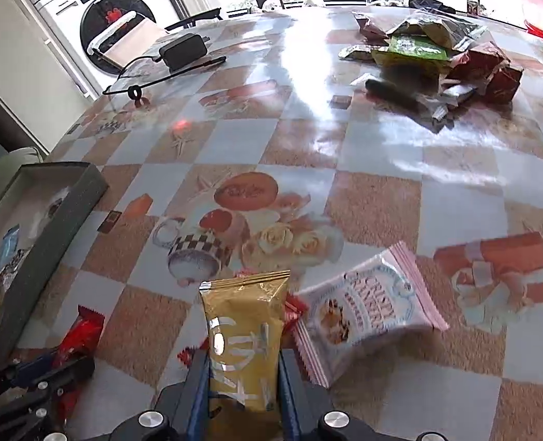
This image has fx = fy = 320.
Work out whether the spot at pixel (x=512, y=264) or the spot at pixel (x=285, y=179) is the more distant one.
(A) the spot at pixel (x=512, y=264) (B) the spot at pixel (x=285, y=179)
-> B
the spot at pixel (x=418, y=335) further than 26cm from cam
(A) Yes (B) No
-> B
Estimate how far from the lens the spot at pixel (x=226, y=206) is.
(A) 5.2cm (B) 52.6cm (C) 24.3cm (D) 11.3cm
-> C
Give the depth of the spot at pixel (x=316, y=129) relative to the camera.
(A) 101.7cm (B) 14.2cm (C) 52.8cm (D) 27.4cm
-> D
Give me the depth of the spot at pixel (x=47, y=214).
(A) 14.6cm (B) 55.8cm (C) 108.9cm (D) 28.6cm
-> D
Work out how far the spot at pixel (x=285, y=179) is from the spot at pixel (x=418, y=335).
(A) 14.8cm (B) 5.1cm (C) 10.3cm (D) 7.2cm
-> A
